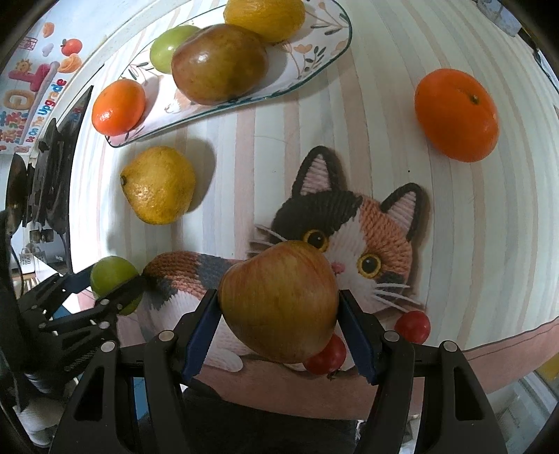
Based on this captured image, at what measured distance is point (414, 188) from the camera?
0.391 feet

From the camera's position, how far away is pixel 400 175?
121 mm

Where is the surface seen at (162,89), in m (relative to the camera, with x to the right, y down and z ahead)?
(-0.121, -0.156, 0.163)

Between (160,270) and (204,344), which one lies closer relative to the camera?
(204,344)

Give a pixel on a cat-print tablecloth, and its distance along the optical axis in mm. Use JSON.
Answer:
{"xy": [349, 223], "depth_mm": 133}

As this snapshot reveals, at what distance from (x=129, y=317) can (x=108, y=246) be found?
0.09 meters

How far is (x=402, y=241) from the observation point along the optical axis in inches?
4.88

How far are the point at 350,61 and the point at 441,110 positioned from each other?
0.286 feet

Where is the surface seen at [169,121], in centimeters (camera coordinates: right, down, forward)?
(-9.4, -10.1, 15.0)

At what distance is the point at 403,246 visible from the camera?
124 millimetres

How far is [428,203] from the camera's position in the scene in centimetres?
11.7

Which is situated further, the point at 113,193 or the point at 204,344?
the point at 113,193

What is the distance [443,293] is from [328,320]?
0.10 metres

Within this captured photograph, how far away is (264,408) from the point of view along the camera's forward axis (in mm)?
163

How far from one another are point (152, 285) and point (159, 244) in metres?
0.04

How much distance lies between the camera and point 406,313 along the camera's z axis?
118 mm

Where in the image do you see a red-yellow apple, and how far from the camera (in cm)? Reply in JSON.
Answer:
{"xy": [279, 302], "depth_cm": 8.3}

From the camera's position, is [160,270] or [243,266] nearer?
[243,266]

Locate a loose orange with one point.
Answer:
(456, 114)

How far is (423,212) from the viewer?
0.12 metres
